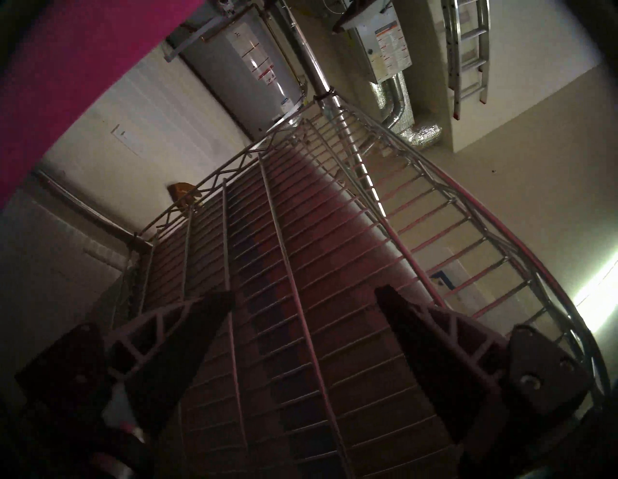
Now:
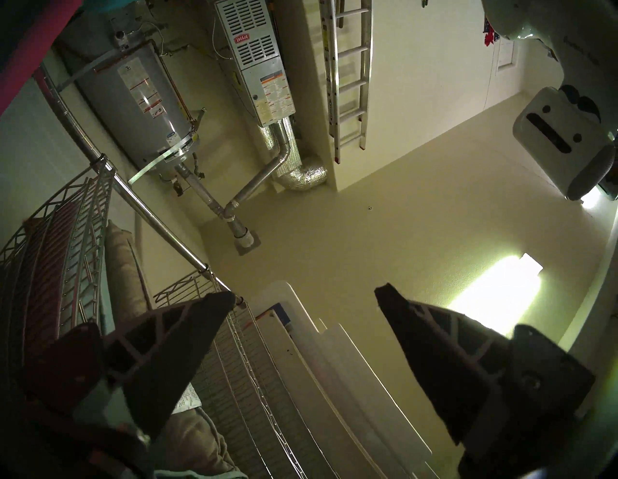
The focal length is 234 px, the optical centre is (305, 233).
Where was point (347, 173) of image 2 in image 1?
[466, 131]
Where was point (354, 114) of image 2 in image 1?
[474, 64]
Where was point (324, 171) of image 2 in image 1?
[438, 130]
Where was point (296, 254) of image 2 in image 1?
[409, 221]
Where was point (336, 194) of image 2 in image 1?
[453, 156]
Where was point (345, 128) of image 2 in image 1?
[466, 79]
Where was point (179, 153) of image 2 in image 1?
[292, 120]
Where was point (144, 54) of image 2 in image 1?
[250, 19]
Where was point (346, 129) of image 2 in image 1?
[467, 81]
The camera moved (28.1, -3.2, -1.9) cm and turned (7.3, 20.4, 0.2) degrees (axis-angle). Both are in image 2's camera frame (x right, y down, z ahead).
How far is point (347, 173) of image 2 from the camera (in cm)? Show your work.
Same point in image 1: (466, 131)
Lens distortion: too large to triangulate
Depth by eye ≈ 285.2 cm
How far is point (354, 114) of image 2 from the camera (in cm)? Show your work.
Same point in image 1: (474, 64)
Lens distortion: too large to triangulate
Depth by eye ≈ 226.0 cm
